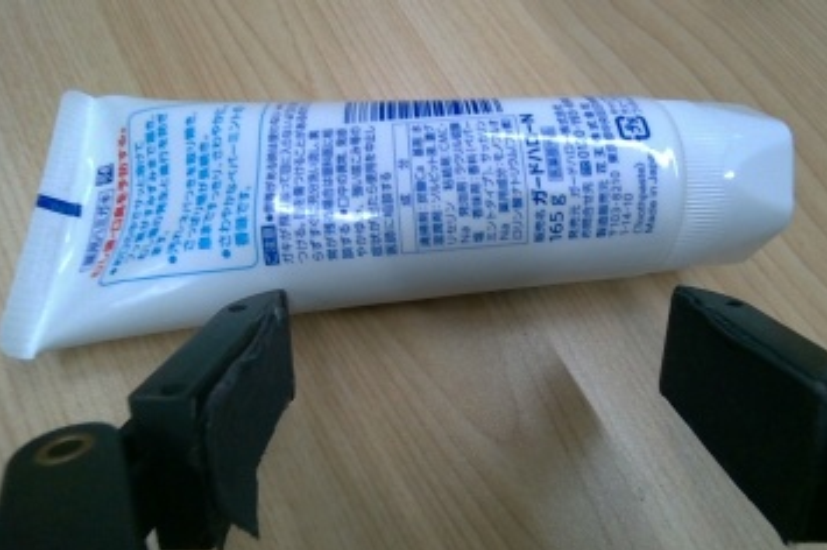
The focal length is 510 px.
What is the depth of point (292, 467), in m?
0.102
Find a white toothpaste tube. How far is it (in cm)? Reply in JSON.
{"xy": [362, 203], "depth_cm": 9.9}
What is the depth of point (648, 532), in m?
0.109
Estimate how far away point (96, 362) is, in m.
0.103
